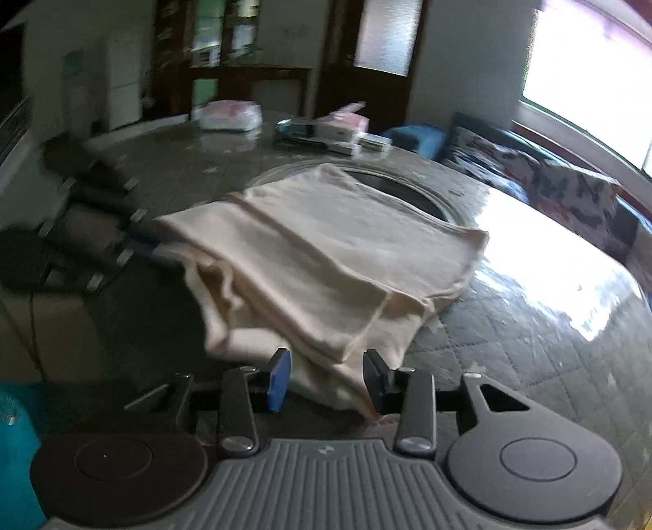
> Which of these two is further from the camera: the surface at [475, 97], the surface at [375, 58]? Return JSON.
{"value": "surface at [375, 58]"}
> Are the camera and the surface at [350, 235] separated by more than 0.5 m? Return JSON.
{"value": false}
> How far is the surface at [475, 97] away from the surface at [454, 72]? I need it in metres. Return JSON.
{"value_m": 0.24}
